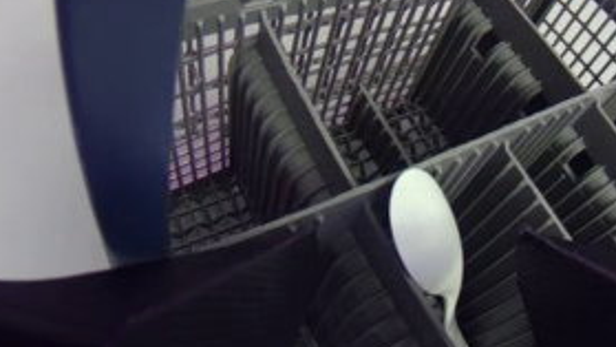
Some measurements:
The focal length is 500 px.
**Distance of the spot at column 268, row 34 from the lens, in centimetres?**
approx. 17.8 centimetres

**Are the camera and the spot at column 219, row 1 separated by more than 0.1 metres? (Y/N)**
Y

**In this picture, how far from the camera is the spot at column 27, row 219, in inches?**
approx. 8.8 inches

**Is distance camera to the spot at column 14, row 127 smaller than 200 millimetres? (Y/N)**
N

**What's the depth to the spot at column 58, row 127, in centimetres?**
approx. 25.0 centimetres

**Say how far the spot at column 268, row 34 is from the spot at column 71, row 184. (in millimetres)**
approx. 134 millimetres

